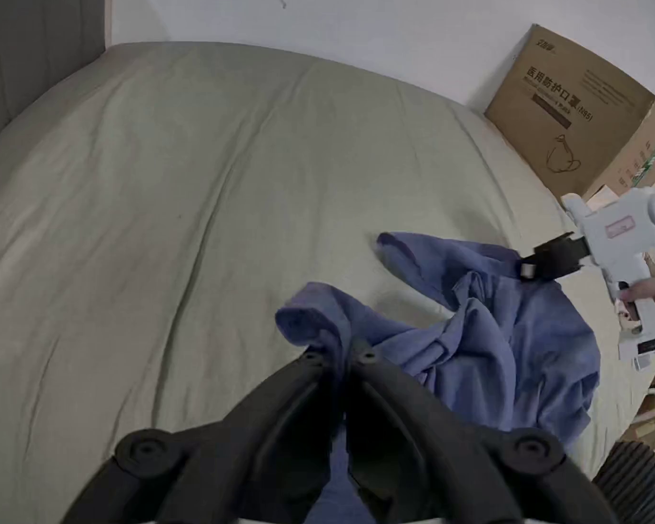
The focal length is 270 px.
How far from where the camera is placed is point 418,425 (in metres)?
0.059

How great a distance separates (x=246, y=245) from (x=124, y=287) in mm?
124

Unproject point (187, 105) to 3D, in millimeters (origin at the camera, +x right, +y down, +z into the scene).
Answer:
(-241, -256, 368)

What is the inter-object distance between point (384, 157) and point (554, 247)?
11.69 inches

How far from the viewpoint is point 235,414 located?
0.065 metres

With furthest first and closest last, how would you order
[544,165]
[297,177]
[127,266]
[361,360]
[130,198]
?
[544,165]
[297,177]
[130,198]
[127,266]
[361,360]

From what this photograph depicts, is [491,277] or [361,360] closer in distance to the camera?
[361,360]

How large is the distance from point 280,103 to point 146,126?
245mm

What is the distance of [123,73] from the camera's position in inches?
15.68

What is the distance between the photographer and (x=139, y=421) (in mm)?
147

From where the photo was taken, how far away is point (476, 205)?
42.2cm

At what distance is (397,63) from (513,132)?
52.2 centimetres

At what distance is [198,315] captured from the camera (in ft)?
0.681

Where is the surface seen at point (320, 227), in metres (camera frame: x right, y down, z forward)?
(-0.008, -0.037, 0.295)

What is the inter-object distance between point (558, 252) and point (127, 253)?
0.489m

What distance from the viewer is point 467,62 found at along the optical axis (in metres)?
0.743

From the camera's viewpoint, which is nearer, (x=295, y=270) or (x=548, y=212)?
(x=295, y=270)

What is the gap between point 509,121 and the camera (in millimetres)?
810

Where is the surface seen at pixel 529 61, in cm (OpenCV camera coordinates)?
(78.6, -75.2, 64.7)

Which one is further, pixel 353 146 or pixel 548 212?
pixel 548 212

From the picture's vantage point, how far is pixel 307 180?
0.333m

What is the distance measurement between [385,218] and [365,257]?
2.91 inches

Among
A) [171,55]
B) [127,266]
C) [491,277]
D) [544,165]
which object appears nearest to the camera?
[127,266]
